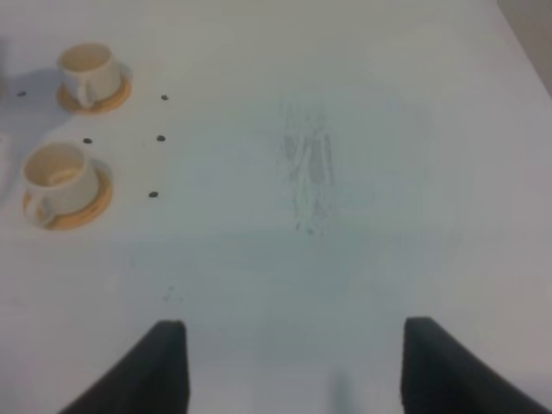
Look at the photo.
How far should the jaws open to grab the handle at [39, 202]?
around 22mm
